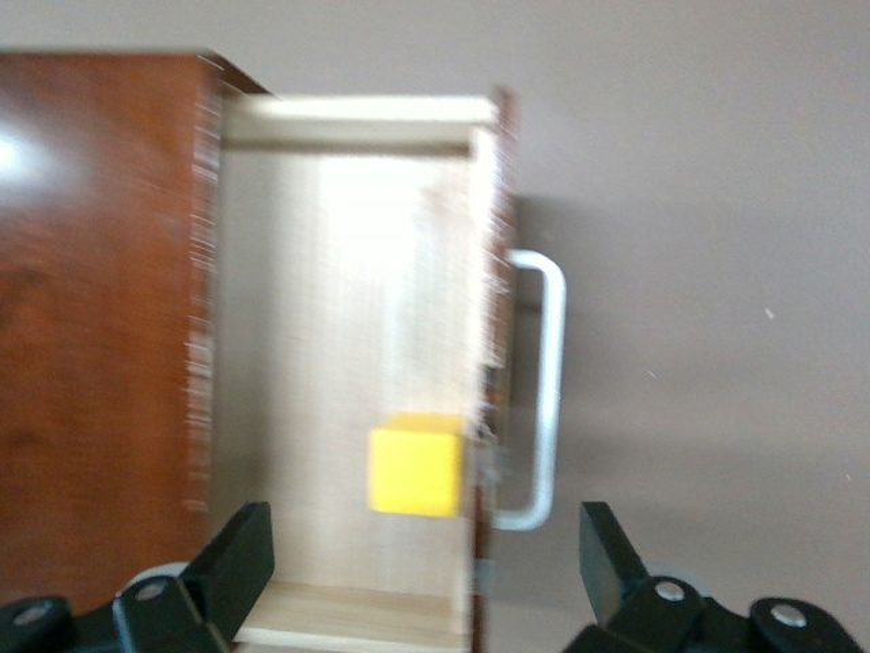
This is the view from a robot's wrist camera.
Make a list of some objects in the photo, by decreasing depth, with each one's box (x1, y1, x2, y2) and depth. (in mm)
brown wooden drawer cabinet: [0, 54, 514, 652]; 281 mm
yellow cube: [370, 414, 464, 517]; 267 mm

